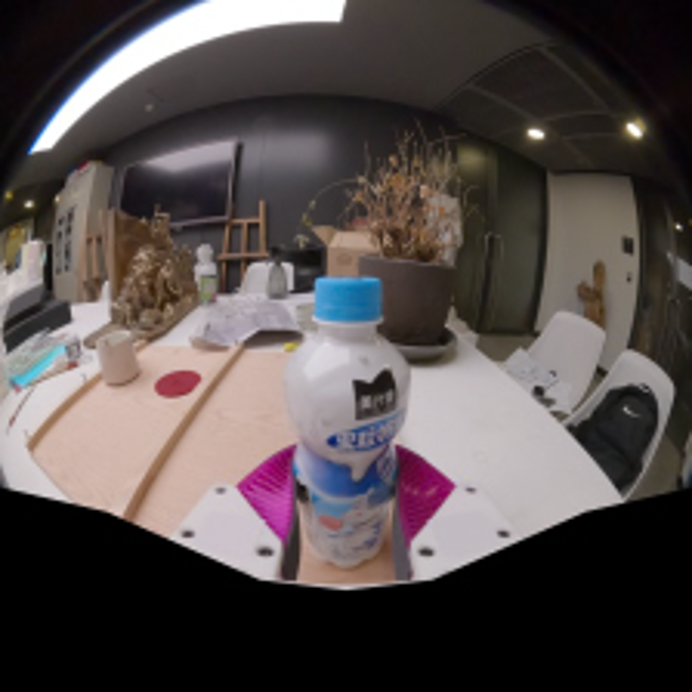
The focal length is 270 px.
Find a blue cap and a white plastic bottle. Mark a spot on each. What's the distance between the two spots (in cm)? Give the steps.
Blue cap: pixel (341, 298), depth ≈ 9.2 cm
White plastic bottle: pixel (347, 387), depth ≈ 9.0 cm
Gap in the image plane ≈ 3.1 cm
Depth gap = 9.2 - 9.0 = 0.2 cm
Straight-line distance = √(gap in the image plane² + depth gap²) = √(3.1² + 0.2²) = 3.1 cm
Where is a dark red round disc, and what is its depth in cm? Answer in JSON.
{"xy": [177, 384], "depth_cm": 39.1}
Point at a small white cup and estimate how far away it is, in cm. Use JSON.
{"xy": [125, 366], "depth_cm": 35.9}
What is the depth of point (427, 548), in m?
0.063
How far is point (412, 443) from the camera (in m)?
0.317
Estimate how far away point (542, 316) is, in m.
3.225
